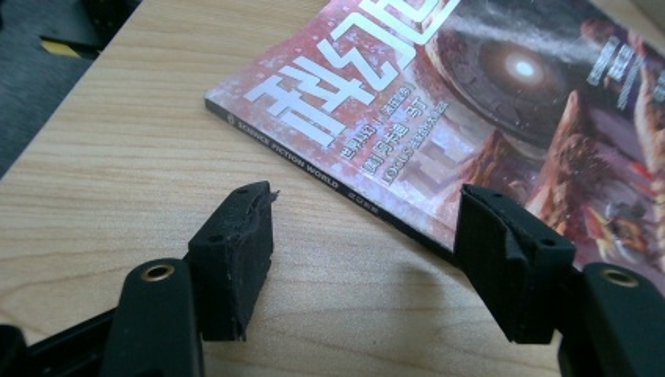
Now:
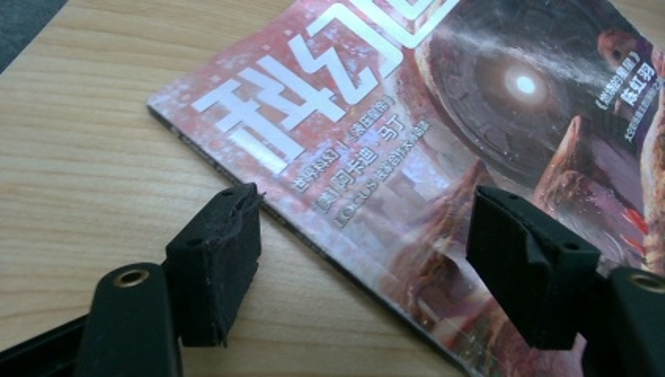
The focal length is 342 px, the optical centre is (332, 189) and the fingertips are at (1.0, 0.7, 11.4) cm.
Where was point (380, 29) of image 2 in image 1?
[393, 30]
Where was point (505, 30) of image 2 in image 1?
[500, 25]
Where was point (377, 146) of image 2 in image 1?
[406, 122]
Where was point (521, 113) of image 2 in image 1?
[525, 91]
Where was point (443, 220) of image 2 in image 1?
[474, 177]
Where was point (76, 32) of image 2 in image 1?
[133, 48]
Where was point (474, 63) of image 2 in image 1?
[477, 54]
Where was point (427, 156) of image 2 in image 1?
[450, 128]
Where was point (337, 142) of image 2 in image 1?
[373, 119]
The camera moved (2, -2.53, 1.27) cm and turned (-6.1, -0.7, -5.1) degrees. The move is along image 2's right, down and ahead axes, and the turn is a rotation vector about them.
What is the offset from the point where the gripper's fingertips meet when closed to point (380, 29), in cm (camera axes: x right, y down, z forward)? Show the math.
In image 1: (393, 30)
Lens distortion: small
With the camera's turn undone = (393, 30) rotated by (6.1, 0.7, 5.1) degrees = (417, -10)
Parallax in y = -10 - 29 = -39 px
Pixels from centre = -10 - 189 = -199 px
Depth = (focal length * move down - pixels from centre * move ahead) / parallax = (342 * (-2.53) - (-199) * 1.27) / (-39) = (-865.26 - (-252.73)) / (-39) = -612.53 / (-39) = 15.7 cm
Right of the camera = (x - centre x) * depth / focal length = (380 - 332) * 15.7 / 342 = 2.2 cm
Down from the camera = (y - centre y) * depth / focal length = (29 - 189) * 15.7 / 342 = -7.3 cm
From the fingertips = (right, down, depth) - fingertips = (2.2, -7.3, 15.7) - (1.0, 0.7, 11.4) = (1.2, -8.0, 4.3) cm
Between the fingers? no
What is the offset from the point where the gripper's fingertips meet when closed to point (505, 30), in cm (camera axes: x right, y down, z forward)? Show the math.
In image 1: (500, 25)
Lens distortion: small
With the camera's turn undone = (500, 25) rotated by (6.1, 0.7, 5.1) degrees = (532, -6)
Parallax in y = -6 - 30 = -36 px
Pixels from centre = -6 - 189 = -195 px
Depth = (focal length * move down - pixels from centre * move ahead) / parallax = (342 * (-2.53) - (-195) * 1.27) / (-36) = (-865.26 - (-247.65)) / (-36) = -617.61 / (-36) = 17.2 cm
Right of the camera ≈ 8.9 cm
Down from the camera ≈ -8.0 cm
From the fingertips = (right, down, depth) - fingertips = (8.9, -8.0, 17.2) - (1.0, 0.7, 11.4) = (7.9, -8.7, 5.8) cm
Between the fingers? no
